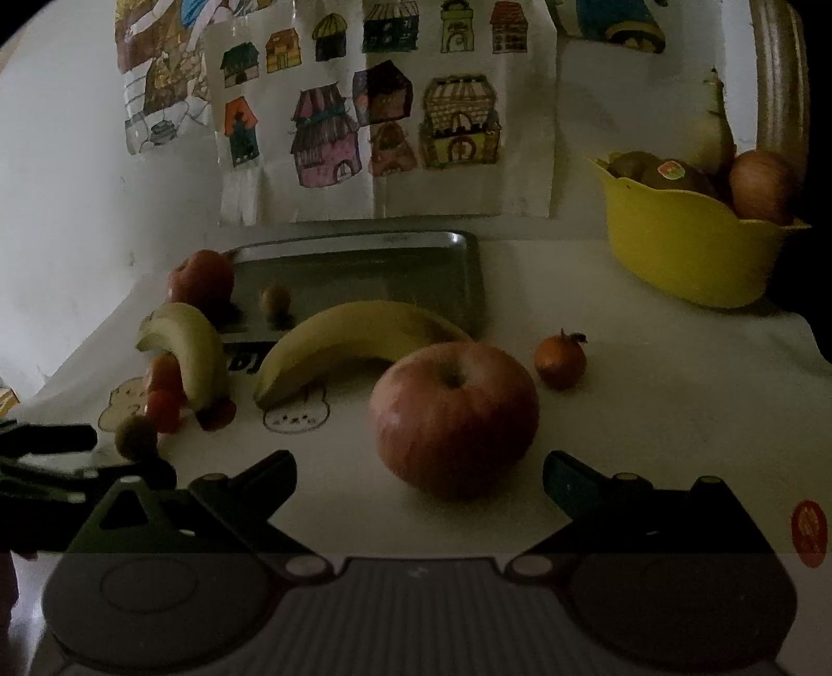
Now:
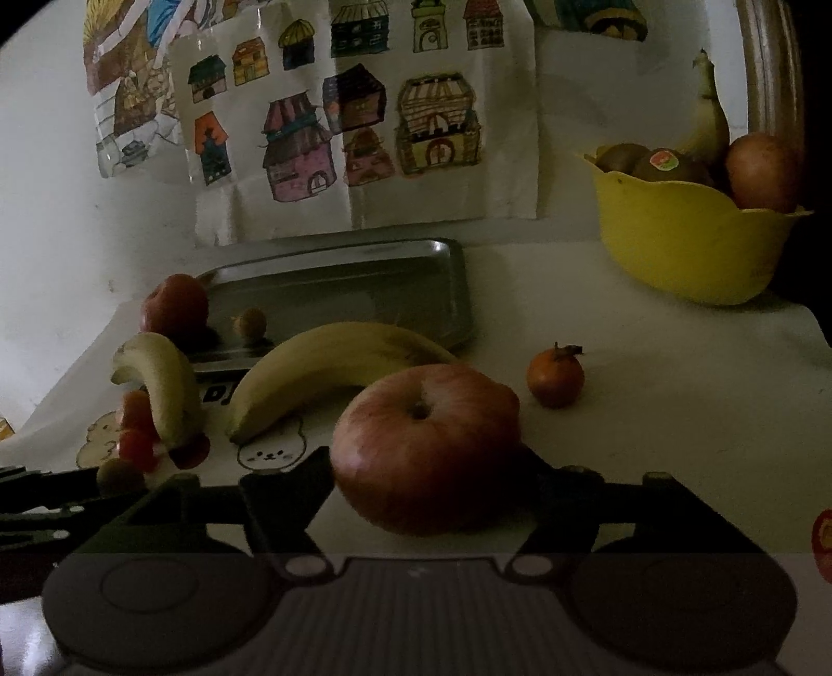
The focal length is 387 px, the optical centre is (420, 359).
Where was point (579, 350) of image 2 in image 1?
[582, 338]
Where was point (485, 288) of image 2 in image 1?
[497, 279]
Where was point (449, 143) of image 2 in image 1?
[470, 141]
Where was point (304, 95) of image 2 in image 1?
[335, 86]
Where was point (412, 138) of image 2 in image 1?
[435, 134]
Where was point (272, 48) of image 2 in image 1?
[305, 39]
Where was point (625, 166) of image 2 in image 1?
[634, 173]
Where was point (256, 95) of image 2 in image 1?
[287, 83]
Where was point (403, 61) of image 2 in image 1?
[430, 60]
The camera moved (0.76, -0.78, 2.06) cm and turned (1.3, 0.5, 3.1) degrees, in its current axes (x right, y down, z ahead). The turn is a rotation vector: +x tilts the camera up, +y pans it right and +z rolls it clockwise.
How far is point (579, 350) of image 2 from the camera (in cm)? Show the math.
In image 1: (582, 338)
Lens distortion: too large to triangulate
Depth by eye ≈ 19.0 cm
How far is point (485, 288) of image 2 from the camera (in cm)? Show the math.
In image 1: (497, 279)
Lens distortion: small
With the camera's turn undone = (497, 279) rotated by (-1.3, -0.5, -3.1) degrees = (489, 284)
Shift in x = 489 - 485 = 4 px, too small to triangulate
Depth by eye ≈ 31.1 cm
